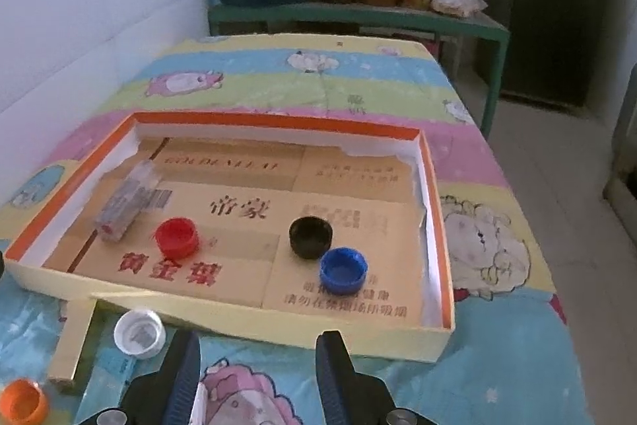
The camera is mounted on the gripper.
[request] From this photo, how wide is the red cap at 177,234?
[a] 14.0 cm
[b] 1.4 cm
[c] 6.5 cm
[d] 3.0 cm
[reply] d
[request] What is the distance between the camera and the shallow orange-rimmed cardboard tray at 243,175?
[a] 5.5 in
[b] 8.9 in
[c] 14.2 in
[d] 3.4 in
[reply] c
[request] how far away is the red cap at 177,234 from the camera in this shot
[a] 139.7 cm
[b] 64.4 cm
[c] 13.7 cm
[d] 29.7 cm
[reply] d
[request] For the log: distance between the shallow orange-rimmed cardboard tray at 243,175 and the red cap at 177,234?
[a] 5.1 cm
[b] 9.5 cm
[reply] b
